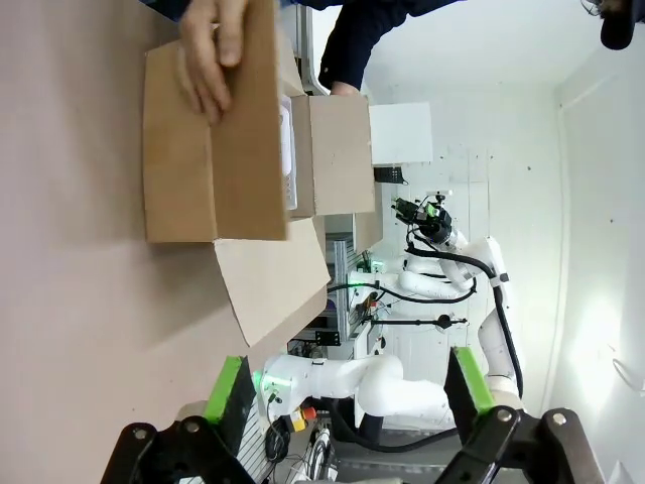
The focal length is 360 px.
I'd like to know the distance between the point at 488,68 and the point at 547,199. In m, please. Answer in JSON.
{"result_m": 1.30}
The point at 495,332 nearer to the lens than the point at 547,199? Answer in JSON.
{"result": true}
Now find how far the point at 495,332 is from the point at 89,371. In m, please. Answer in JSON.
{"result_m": 0.91}
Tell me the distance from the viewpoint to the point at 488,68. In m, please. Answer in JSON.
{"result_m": 2.57}
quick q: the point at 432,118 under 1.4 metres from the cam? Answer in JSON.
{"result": false}
